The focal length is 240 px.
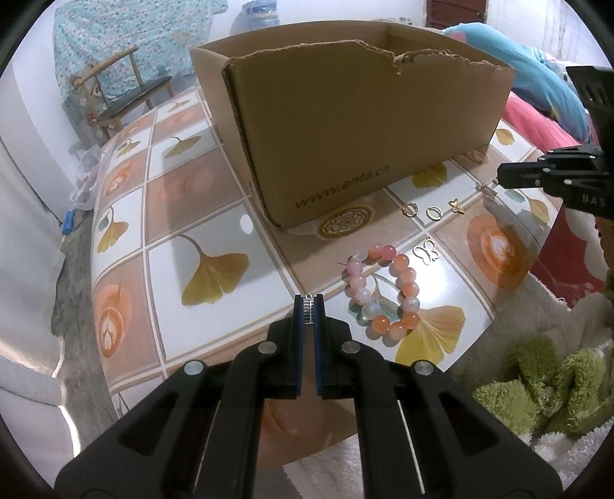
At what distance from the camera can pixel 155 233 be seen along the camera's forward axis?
167 mm

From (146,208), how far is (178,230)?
61mm

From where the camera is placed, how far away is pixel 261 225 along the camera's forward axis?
164 mm

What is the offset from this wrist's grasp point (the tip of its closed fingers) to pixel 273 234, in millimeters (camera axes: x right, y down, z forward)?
(-24, -42, 29)

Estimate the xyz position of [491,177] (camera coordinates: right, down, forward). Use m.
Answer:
(0.185, -0.068, 0.180)

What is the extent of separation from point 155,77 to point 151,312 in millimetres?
1787

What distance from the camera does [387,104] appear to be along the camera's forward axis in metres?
0.107

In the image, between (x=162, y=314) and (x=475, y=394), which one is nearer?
(x=475, y=394)

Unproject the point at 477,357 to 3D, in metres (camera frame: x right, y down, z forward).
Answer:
(0.100, 0.067, 0.101)

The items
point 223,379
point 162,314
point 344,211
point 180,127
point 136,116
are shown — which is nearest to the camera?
point 223,379

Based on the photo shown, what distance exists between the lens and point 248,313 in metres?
0.129

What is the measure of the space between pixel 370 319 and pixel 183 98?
0.506 metres

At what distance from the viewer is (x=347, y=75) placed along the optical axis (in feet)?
0.277

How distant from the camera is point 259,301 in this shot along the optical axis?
133 mm

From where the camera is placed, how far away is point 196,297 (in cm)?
13.6

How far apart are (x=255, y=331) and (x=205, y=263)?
0.060 m

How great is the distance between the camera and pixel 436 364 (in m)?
0.104

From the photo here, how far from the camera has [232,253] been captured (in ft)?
0.501

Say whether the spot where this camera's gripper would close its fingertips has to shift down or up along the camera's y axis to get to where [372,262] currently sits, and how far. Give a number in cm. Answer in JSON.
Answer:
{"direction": "up", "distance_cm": 2.4}

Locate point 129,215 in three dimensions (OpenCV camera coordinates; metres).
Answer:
(-0.178, -0.029, 0.184)

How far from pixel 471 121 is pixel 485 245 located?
11.9 centimetres

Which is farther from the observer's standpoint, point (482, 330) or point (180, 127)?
point (180, 127)

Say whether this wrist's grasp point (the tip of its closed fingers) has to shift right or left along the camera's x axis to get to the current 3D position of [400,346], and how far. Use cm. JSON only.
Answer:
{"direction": "right", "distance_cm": 5.0}

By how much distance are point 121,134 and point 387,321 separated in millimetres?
533

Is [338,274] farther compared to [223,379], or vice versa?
[338,274]

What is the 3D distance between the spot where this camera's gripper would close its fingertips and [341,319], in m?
0.020

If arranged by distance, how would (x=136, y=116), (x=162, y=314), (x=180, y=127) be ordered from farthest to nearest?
(x=136, y=116) > (x=180, y=127) > (x=162, y=314)
